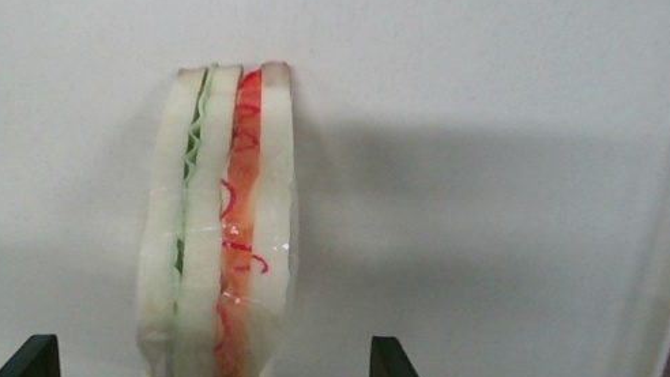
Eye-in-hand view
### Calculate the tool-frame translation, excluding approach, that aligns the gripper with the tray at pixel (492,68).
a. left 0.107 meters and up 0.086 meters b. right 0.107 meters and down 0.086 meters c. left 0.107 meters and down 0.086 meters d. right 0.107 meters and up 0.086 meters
d.

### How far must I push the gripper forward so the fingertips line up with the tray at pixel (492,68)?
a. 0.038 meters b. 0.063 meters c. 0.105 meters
b.

